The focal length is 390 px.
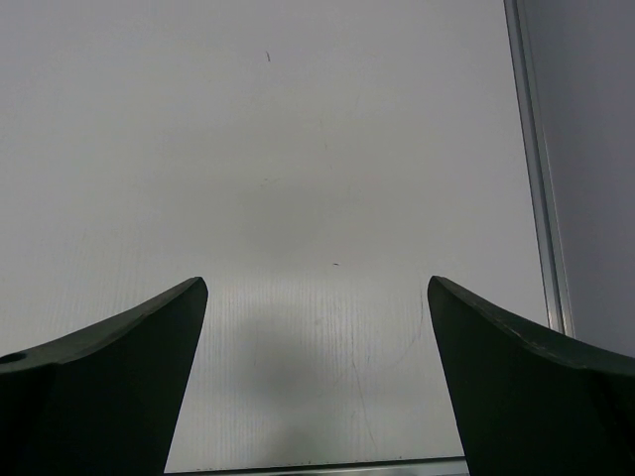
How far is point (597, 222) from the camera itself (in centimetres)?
41.5

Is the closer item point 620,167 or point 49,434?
point 49,434

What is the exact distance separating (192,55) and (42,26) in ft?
0.509

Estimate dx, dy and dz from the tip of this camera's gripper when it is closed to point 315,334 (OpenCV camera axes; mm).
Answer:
(-2, 69, 216)

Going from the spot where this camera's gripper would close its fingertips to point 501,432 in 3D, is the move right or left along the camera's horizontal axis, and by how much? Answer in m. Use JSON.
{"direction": "right", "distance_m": 0.045}

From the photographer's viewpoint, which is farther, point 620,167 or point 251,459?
point 620,167

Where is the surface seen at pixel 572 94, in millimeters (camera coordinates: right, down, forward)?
(298, -174, 450)

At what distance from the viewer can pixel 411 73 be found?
1.474 ft

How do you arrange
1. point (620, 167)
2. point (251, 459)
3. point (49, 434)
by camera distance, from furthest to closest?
point (620, 167)
point (251, 459)
point (49, 434)

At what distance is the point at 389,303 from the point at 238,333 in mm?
148

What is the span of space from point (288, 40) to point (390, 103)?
137 mm

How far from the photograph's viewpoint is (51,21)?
404 millimetres

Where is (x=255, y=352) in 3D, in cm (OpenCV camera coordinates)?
(-5.8, 10.1, 35.6)

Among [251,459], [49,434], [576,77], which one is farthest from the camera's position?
[576,77]

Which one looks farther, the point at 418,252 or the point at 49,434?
the point at 418,252

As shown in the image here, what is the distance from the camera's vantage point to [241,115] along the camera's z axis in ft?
1.331

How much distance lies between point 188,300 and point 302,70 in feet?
1.197

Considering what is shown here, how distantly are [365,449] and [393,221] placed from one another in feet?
0.721

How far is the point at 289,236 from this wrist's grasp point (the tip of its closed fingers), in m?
0.235

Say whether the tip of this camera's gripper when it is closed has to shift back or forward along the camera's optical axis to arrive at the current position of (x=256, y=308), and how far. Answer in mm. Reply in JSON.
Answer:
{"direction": "forward", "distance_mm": 215}

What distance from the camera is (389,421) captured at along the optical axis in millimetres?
360

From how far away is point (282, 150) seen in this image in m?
0.402

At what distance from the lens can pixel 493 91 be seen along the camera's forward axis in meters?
0.464

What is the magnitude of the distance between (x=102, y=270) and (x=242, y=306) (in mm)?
133

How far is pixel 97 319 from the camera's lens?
13.58 inches

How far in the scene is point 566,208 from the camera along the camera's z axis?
449mm

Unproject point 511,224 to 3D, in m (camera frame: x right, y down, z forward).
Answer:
(0.212, -0.021, 0.424)
